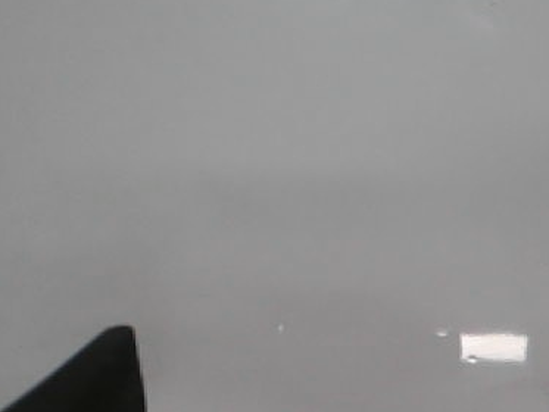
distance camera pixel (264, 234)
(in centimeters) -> 32.4 cm, roughly.
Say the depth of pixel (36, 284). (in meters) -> Close to 0.336 m.
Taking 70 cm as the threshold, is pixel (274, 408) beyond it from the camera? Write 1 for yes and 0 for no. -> 0
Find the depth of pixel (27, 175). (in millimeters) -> Depth: 340 mm.
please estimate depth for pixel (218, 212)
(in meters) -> It's roughly 0.327 m from the lens.
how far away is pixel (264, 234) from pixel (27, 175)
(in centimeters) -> About 11.0 cm, straight-line.
